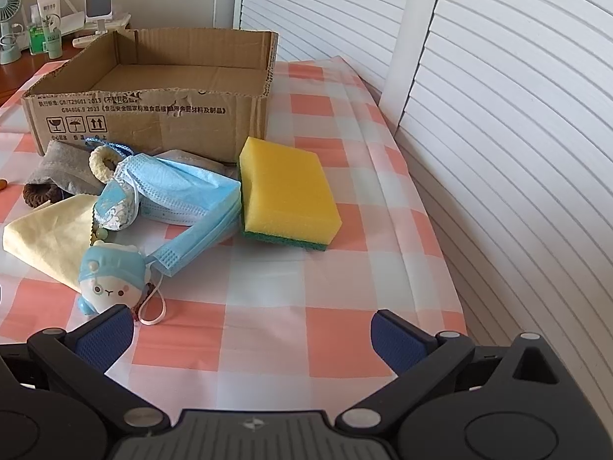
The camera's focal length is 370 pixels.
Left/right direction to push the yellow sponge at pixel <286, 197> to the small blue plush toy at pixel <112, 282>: left.
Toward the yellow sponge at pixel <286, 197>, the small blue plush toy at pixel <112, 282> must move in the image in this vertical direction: up.
